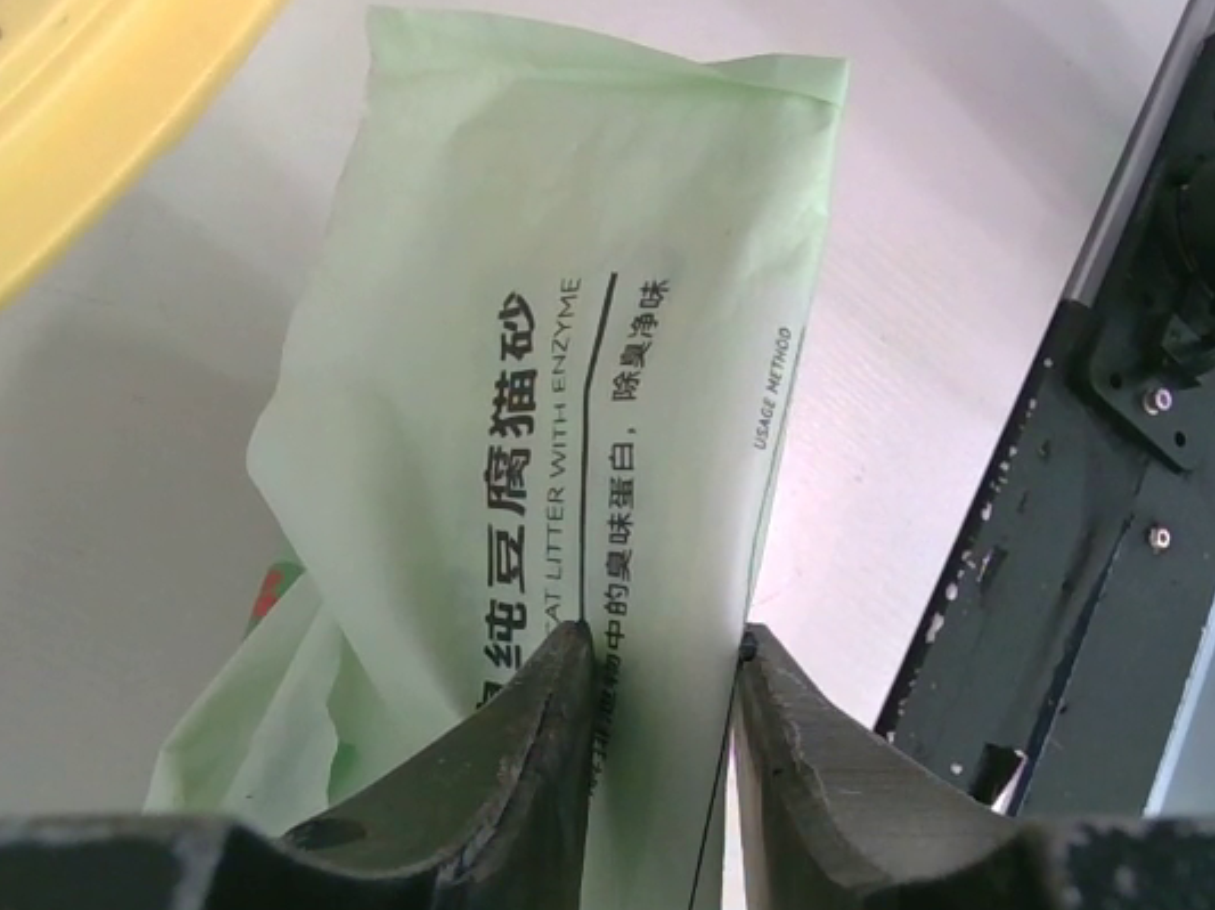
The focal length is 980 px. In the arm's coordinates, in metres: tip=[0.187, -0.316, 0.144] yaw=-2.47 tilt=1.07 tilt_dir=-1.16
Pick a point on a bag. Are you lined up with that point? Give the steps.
Bag: at (516, 443)
Going straight down, the gripper lands at: (662, 644)
Offset right in the image ≈ -0.021 m
Offset up in the image ≈ 0.030 m
Image right, in the arm's axes = (cos(yaw), sin(yaw)) = (cos(-2.47), sin(-2.47)) = (-0.783, -0.622)
Image up, in the arm's axes = (-sin(yaw), cos(yaw)) = (0.622, -0.783)
Move = offset right * image right + offset up * image up = -0.021 * (-0.783, -0.622) + 0.030 * (0.622, -0.783) = (0.035, -0.010) m
Goal = tip + move = (0.187, -0.316) + (0.035, -0.010) = (0.222, -0.326) m
Length of the move = sqrt(0.035^2 + (-0.010)^2) = 0.036 m
Lined up (within 0.02 m)? 0.036 >= 0.02, so no
